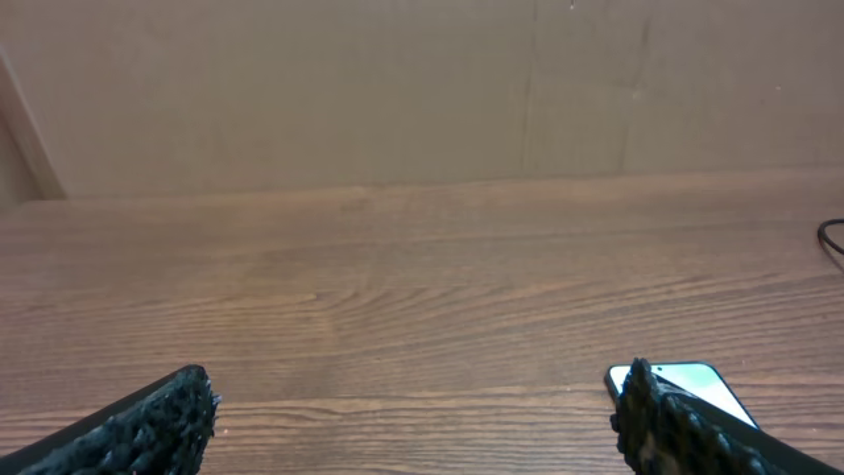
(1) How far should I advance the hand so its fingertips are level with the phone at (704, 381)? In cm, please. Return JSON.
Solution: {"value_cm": 14.5}
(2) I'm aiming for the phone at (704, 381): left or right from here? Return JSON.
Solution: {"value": "right"}
